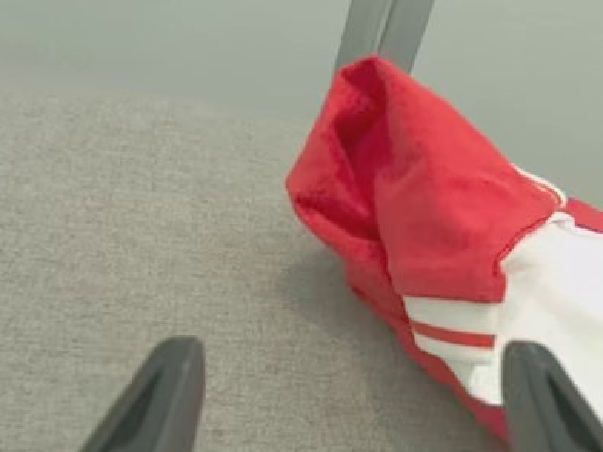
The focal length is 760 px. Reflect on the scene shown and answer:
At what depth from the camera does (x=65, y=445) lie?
0.205m

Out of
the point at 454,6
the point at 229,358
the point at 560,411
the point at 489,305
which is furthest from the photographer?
the point at 454,6

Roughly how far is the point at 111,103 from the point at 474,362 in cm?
27.7

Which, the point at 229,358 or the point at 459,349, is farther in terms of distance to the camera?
the point at 229,358

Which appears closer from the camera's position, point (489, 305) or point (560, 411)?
point (560, 411)

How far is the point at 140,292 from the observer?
0.870ft

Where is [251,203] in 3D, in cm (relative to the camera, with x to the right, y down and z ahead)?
(-2.1, -1.0, 33.3)

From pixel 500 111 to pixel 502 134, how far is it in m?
0.026

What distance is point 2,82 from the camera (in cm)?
39.9

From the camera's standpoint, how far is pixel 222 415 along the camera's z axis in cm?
22.5

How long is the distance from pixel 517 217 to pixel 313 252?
0.122 m

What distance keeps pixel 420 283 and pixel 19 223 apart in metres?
0.161

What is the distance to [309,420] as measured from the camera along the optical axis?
0.756 ft

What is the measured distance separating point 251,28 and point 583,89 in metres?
0.348

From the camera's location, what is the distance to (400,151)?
230 millimetres

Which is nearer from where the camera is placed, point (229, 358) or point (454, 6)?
point (229, 358)

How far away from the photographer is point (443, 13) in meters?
0.743

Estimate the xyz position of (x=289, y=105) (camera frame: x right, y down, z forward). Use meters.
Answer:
(-0.010, -0.120, 0.773)

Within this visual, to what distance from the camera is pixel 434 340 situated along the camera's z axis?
0.197 meters

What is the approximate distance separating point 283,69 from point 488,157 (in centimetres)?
56.0

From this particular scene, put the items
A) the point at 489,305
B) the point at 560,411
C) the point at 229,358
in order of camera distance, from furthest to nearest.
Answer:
the point at 229,358
the point at 489,305
the point at 560,411

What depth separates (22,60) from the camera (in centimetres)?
73.1

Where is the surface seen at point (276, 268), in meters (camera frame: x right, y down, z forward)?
(-0.010, 0.017, 0.295)
